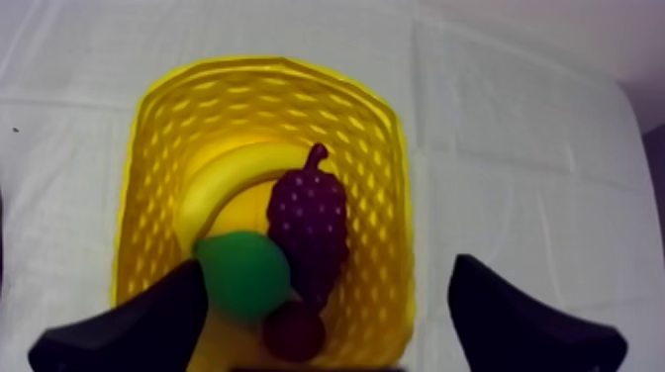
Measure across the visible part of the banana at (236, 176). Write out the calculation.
Physical size: about 10.3 cm
Endpoints: (175, 221), (283, 143)
Size in the image = sqrt((283 - 175)^2 + (221 - 143)^2) = 133 px
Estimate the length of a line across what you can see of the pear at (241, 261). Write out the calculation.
Physical size: about 6.2 cm
Endpoints: (231, 231), (261, 318)
Size in the image = sqrt((261 - 231)^2 + (318 - 231)^2) = 92 px
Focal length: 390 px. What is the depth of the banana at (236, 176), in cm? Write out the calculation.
Distance = focal length * physical size / size in the image = 390 * 10.3 / 133 = 30.2 cm
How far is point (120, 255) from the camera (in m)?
0.18
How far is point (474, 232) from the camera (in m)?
0.37
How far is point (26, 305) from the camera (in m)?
0.23
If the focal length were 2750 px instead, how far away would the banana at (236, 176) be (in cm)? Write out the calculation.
Distance = focal length * physical size / size in the image = 2750 * 10.3 / 133 = 213.0 cm
